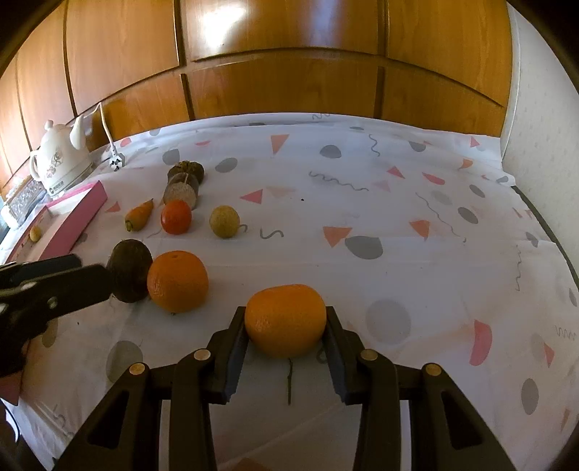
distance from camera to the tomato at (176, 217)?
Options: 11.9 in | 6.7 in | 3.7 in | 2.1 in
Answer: 6.7 in
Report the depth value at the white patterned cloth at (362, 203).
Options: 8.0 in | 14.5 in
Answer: 8.0 in
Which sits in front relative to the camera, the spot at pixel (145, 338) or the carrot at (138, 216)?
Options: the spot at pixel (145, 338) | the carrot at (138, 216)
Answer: the spot at pixel (145, 338)
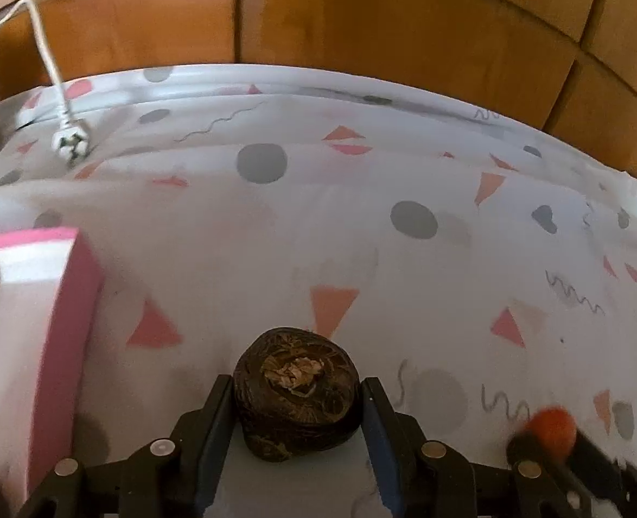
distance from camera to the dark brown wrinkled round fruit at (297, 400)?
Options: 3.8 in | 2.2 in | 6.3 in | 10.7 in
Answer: 3.8 in
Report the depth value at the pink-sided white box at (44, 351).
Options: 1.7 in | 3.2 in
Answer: 3.2 in
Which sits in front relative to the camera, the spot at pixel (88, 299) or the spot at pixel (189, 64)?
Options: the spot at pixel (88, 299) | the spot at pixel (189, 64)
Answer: the spot at pixel (88, 299)
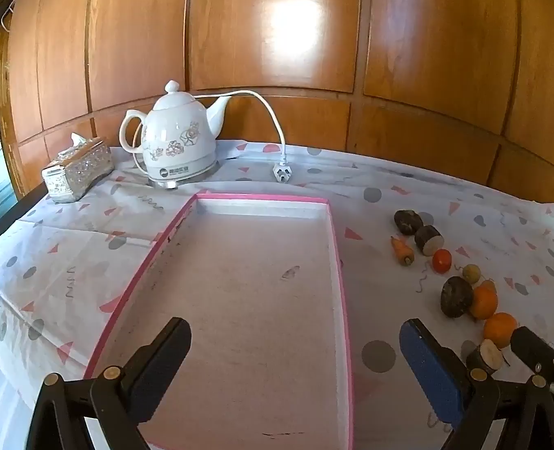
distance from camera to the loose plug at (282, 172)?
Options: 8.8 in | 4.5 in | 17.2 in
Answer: 17.2 in
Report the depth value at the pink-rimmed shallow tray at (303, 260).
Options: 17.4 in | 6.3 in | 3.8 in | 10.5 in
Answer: 10.5 in
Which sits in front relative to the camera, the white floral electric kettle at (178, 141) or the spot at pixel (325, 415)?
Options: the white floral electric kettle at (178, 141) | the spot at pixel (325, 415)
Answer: the spot at pixel (325, 415)
